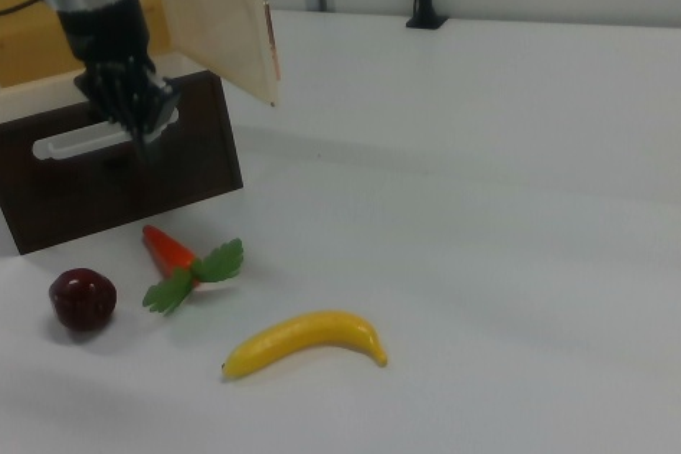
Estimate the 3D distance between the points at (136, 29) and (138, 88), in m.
0.06
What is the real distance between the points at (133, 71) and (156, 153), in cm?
10.3
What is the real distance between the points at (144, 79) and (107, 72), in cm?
4.8
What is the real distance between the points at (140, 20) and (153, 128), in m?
0.10
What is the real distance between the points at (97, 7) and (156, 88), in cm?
9.1
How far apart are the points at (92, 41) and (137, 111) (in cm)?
9.0
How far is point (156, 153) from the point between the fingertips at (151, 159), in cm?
1.7
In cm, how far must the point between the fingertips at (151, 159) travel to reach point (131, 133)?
3.7
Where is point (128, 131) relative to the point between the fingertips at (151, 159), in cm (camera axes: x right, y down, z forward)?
-1.8, -2.6, -2.7
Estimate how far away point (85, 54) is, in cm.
80.0
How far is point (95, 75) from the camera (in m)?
0.84
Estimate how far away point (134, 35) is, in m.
0.80
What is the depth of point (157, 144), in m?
0.89
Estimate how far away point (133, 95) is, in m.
0.84
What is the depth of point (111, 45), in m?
0.79
